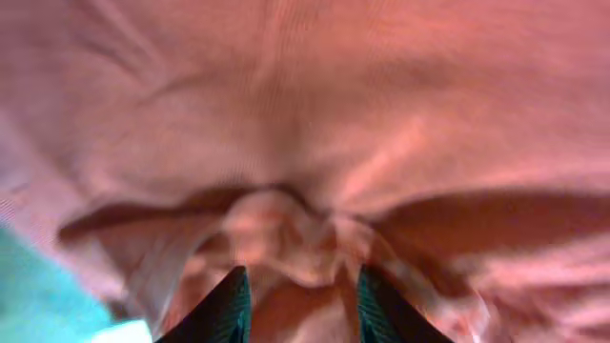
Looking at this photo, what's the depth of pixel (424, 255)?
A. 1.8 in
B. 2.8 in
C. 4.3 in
C. 4.3 in
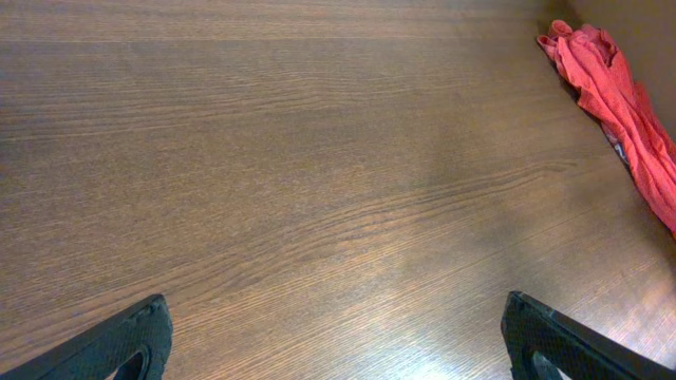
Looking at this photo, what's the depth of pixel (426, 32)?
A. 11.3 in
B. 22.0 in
B. 22.0 in
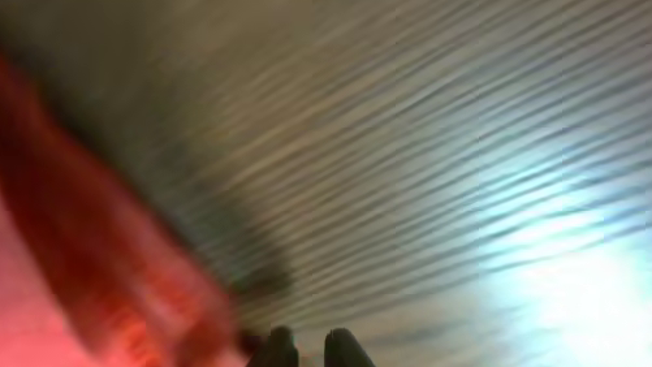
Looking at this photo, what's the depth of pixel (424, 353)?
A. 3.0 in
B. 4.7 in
B. 4.7 in
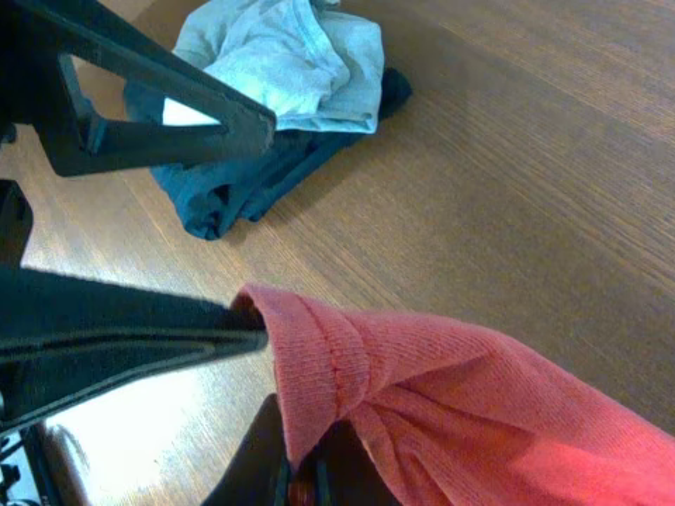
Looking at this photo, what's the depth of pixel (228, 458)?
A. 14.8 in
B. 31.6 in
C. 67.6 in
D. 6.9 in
A. 14.8 in
